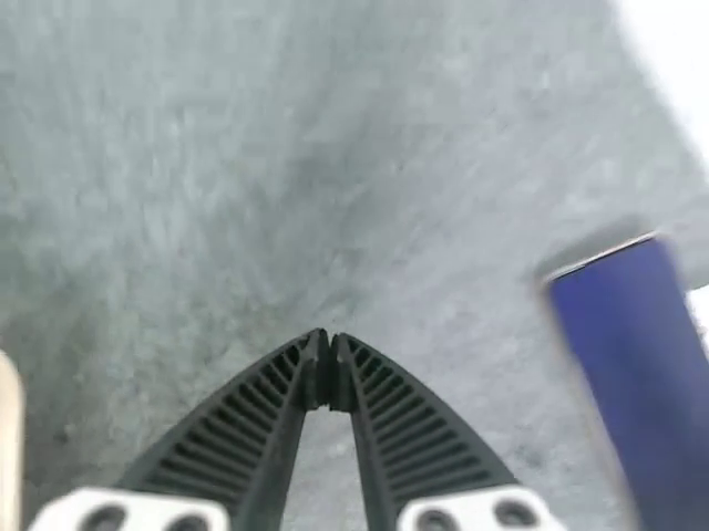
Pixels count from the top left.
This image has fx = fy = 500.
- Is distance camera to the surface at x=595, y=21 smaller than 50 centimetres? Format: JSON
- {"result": true}
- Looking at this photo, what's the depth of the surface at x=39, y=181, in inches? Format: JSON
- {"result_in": 9.0}
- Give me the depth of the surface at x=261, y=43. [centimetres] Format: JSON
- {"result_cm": 26.2}
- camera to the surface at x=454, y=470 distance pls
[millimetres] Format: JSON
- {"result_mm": 85}
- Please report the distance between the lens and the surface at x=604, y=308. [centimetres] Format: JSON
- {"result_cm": 27.7}
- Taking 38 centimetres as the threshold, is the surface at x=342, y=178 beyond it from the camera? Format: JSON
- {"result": false}
